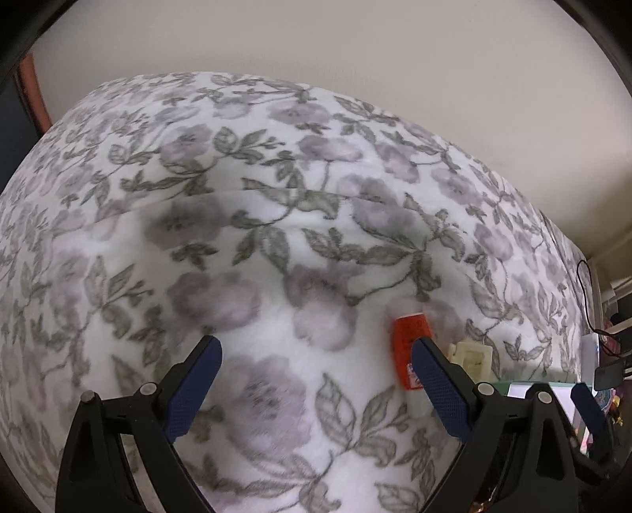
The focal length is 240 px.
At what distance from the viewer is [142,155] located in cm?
19.6

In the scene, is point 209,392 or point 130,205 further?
point 130,205

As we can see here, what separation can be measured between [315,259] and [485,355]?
5.89 inches

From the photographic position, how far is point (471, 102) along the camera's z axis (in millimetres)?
232

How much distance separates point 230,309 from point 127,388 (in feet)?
0.338

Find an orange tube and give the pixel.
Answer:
[409, 347]

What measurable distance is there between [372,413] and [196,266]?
0.534 ft

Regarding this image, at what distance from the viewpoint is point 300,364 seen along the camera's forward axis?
149 mm

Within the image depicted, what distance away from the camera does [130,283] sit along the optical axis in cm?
14.7

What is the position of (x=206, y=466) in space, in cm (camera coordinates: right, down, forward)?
(-7.2, 13.1, 11.0)

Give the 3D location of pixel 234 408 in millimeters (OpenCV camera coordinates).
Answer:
(-51, 88, 131)

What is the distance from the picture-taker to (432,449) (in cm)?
13.4

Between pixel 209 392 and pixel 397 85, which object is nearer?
pixel 209 392

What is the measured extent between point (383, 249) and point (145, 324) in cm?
19.0

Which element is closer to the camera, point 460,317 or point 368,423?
point 368,423

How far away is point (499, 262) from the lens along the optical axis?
20.9cm

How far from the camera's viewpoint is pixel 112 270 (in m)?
0.147

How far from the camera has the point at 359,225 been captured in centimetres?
18.9
